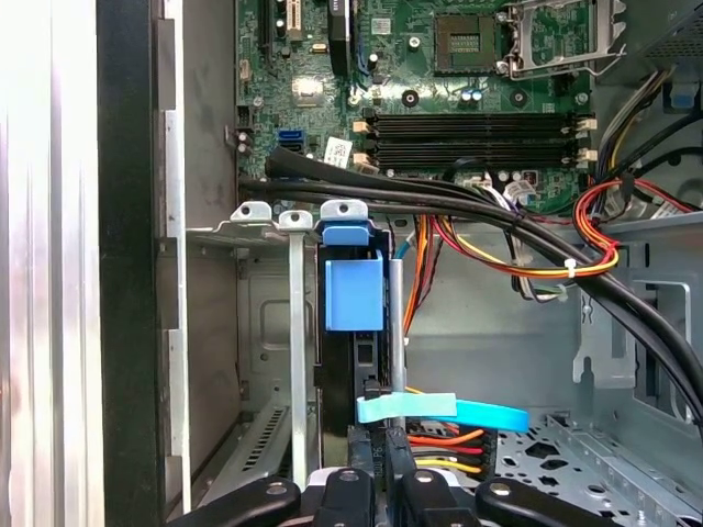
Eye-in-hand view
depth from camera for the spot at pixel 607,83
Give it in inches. Around 12in
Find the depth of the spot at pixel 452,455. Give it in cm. Around 17cm
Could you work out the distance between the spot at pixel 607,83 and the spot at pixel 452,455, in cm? Around 29cm
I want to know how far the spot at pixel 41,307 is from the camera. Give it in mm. Around 321mm
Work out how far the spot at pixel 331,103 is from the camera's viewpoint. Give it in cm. Around 30cm
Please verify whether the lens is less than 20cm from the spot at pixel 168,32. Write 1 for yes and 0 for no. 1
